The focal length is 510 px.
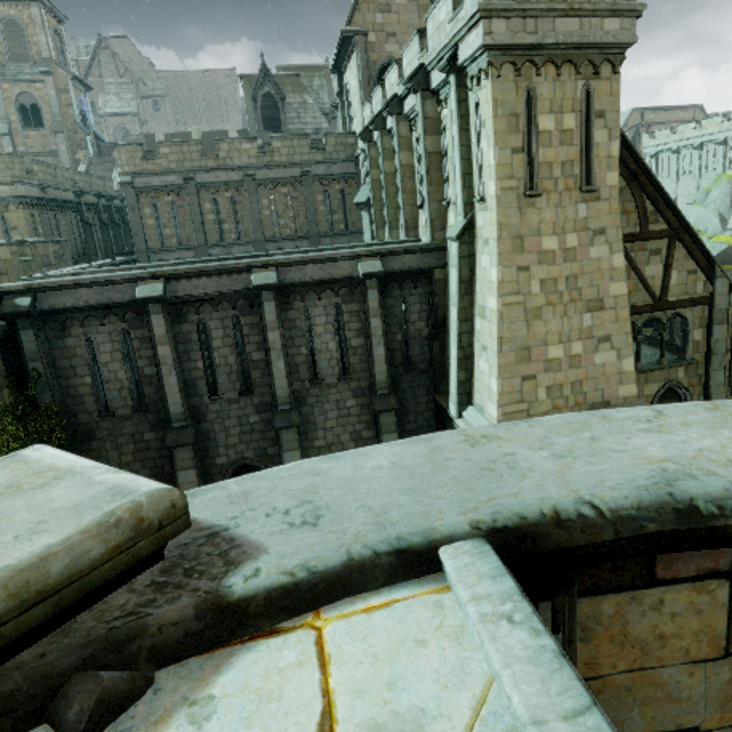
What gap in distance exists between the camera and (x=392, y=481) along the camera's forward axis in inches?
83.6

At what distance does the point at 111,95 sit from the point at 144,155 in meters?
53.2

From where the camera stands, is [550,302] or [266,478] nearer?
[266,478]

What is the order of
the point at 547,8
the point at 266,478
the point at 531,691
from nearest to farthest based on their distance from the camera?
the point at 531,691 → the point at 266,478 → the point at 547,8

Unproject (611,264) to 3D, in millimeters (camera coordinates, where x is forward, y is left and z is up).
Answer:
(13154, -6649, 2756)

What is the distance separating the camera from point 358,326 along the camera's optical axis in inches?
673

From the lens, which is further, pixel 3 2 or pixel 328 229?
pixel 3 2

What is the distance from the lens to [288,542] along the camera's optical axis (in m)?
1.82

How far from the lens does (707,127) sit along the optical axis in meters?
48.1

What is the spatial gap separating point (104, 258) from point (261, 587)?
42.4 metres

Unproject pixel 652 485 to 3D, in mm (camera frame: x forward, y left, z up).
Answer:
(1851, -1078, -443)

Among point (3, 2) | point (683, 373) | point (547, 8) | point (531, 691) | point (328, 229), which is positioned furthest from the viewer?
point (3, 2)

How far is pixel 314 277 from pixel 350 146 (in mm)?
17072

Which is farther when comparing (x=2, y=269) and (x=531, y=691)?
(x=2, y=269)

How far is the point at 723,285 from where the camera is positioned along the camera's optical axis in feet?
53.3

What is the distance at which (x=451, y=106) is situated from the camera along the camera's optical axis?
531 inches

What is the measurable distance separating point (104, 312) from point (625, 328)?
15024mm

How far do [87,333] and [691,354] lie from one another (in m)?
19.6

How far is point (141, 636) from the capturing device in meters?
1.52

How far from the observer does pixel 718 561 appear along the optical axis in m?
2.01

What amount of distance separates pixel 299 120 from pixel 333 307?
118ft

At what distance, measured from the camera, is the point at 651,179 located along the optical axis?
14925 millimetres

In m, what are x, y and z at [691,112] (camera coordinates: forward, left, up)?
(61.52, -42.44, 33.07)
